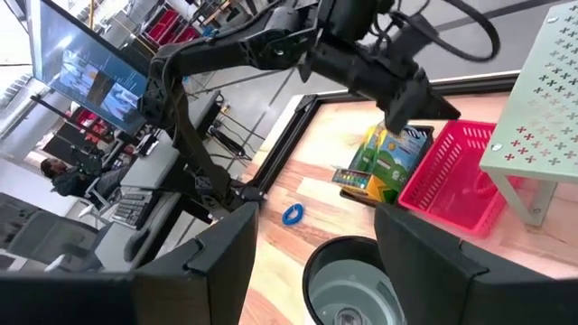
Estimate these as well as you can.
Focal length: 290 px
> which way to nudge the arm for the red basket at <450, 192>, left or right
right
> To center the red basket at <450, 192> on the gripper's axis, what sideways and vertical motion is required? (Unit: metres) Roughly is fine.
right by 0.23 metres, then down by 0.14 metres
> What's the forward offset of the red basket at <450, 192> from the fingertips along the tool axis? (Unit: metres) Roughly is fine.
0.30 metres
